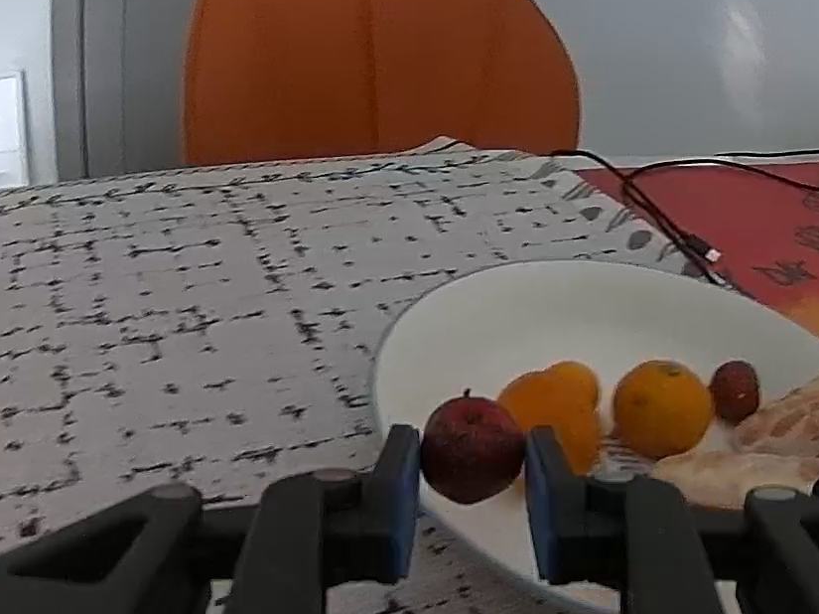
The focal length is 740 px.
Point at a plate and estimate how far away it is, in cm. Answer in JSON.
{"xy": [496, 324], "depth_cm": 31.0}
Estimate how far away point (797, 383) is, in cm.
30.2
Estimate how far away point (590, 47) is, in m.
1.249
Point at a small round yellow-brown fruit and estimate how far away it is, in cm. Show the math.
Position in the image: (662, 409)
Endpoints: (625, 444), (695, 375)
Span in pixels = √((695 − 625)² + (444 − 375)²) = 98 px
Real span ≈ 3.7 cm
Distance from the camera = focal length × real span / span in pixels = 740 × 3.7 / 98 = 27.9 cm
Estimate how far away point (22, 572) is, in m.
0.069
